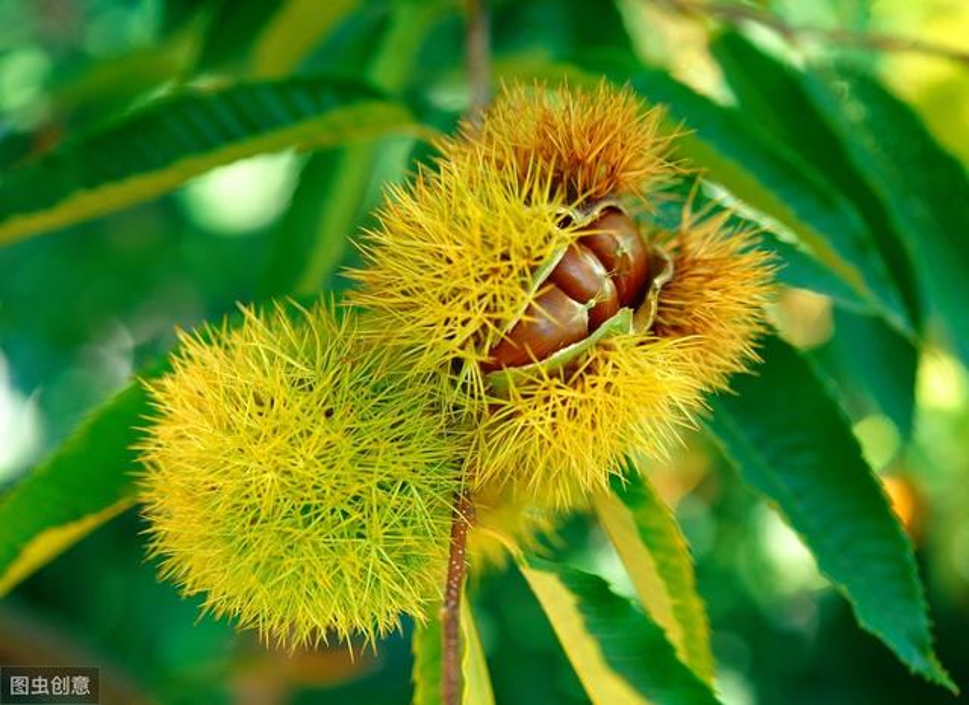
Query: What's your best estimate of how long the cluster of burrs is? Roughly is fine.
Result: ~12 centimeters
Query: Compute the depth of the brown chestnut nut near (541, 330) in camera coordinates. Roughly is fine.
Result: ~31 centimeters
